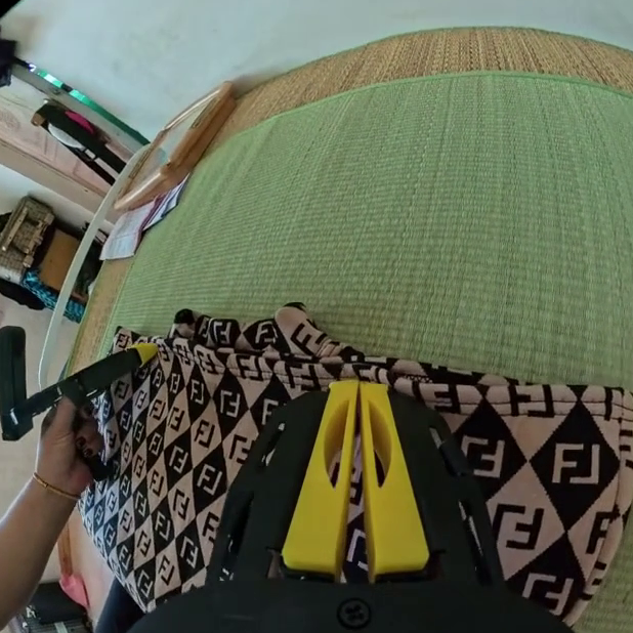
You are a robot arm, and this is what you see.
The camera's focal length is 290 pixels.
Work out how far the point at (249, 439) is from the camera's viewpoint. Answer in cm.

23.3

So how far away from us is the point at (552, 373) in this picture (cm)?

15.3

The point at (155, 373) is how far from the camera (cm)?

36.1

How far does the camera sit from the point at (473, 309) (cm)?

20.3

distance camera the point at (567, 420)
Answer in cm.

12.0

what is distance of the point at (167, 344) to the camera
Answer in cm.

35.4

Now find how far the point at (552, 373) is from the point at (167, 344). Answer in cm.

40.9

